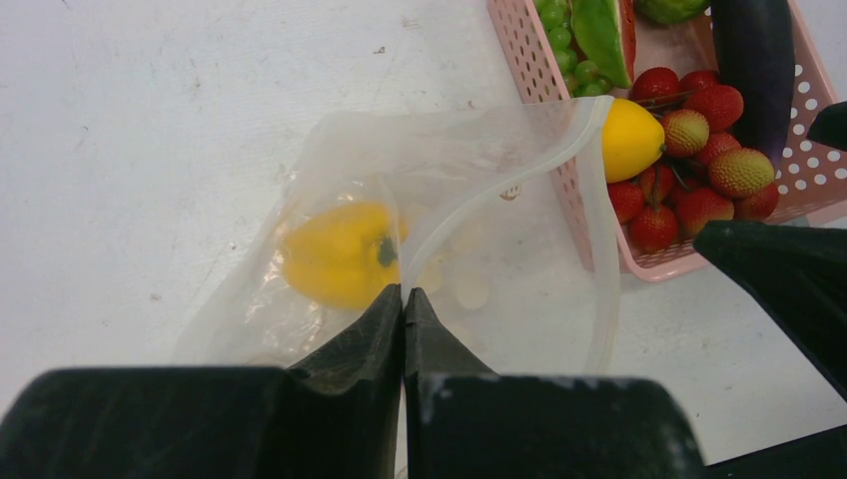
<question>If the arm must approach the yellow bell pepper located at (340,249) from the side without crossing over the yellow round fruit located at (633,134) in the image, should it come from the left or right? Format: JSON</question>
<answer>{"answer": "left"}</answer>
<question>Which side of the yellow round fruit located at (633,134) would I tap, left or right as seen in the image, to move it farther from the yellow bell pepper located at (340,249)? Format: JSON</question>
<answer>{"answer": "left"}</answer>
